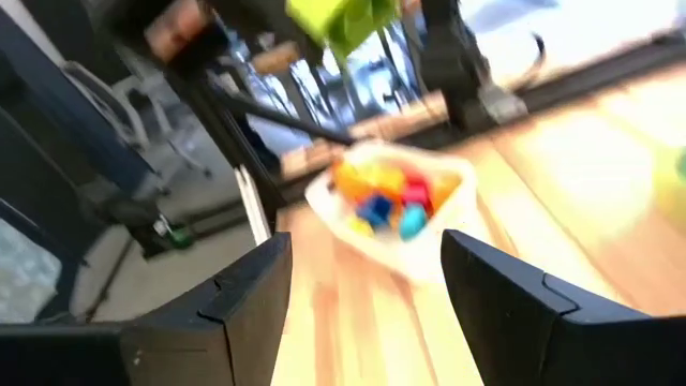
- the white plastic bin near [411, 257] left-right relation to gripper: right
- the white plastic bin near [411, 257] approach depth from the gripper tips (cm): 21.3
